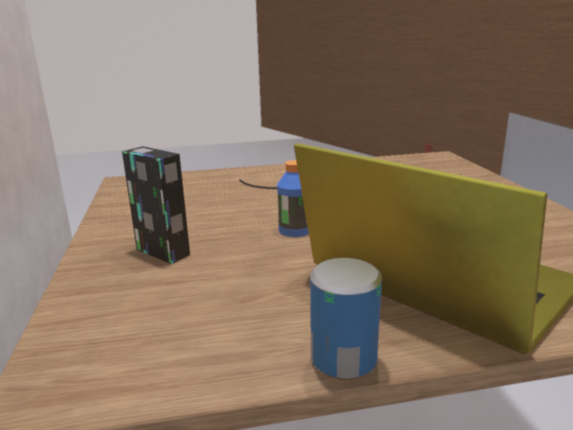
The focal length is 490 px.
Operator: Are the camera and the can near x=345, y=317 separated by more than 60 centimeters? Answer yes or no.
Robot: no
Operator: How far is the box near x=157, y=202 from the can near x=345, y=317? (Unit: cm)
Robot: 39 centimeters
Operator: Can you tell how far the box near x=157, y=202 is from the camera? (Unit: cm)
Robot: 75 centimeters
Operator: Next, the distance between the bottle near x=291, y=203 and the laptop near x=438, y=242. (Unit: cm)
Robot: 33 centimeters
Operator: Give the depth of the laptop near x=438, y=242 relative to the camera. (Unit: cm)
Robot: 56 centimeters
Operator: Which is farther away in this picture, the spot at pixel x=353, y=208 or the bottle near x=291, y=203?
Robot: the bottle near x=291, y=203
